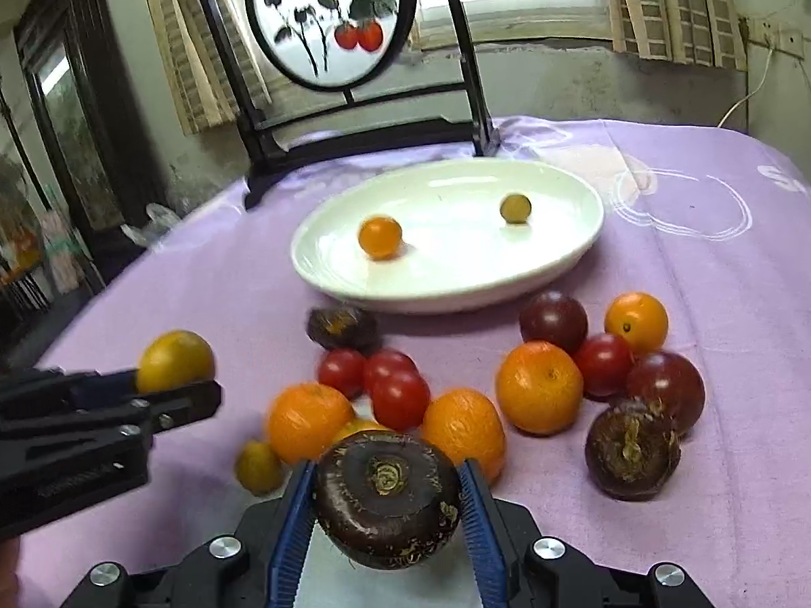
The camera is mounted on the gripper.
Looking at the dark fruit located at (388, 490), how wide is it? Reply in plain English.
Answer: The width across the dark fruit located at (388, 490) works out to 39 millimetres.
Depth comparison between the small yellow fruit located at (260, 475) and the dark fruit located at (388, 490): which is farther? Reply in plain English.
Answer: From the camera's viewpoint, the farther of the small yellow fruit located at (260, 475) and the dark fruit located at (388, 490) is the small yellow fruit.
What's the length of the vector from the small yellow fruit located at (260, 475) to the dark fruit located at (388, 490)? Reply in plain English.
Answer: distance from the small yellow fruit located at (260, 475) to the dark fruit located at (388, 490) is roughly 112 millimetres
